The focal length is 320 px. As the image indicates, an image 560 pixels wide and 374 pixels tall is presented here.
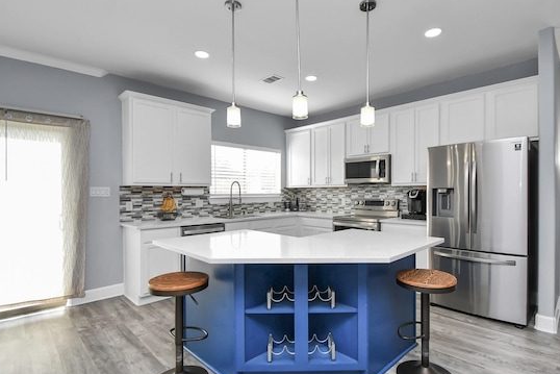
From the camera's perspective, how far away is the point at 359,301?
1.99 m

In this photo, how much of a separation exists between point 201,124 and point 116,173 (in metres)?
1.21

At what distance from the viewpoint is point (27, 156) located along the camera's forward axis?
3342 millimetres

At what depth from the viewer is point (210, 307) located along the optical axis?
2279mm

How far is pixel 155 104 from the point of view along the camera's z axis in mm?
3944

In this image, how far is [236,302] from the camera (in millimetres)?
2018

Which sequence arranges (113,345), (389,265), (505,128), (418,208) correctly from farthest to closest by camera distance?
(418,208), (505,128), (113,345), (389,265)

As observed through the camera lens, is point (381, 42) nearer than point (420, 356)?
No

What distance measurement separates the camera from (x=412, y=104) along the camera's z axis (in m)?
4.01

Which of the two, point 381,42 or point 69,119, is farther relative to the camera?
point 69,119

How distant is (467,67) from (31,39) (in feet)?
14.4

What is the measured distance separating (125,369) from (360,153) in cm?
371

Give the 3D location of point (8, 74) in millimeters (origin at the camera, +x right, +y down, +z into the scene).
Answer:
(-2642, -1099, 3301)

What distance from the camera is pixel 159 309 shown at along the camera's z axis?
3.46m

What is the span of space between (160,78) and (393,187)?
344cm

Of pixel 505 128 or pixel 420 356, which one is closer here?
pixel 420 356

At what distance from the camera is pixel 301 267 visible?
1.99 m

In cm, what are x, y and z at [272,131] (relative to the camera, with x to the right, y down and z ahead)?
(-12, -98, 567)

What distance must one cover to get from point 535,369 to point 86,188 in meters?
4.40

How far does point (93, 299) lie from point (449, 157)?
4201 millimetres

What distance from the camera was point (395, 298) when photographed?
7.37 feet

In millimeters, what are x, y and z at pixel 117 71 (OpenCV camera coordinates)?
(-1873, -1336, 3824)

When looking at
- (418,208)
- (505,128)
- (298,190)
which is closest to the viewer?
(505,128)
